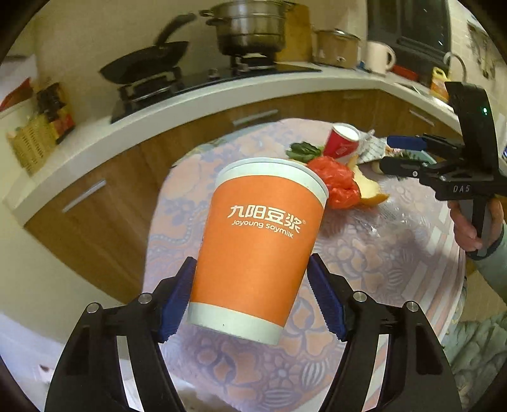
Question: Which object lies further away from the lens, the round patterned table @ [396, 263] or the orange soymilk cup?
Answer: the round patterned table

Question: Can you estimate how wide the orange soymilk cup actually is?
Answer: ~6.2 cm

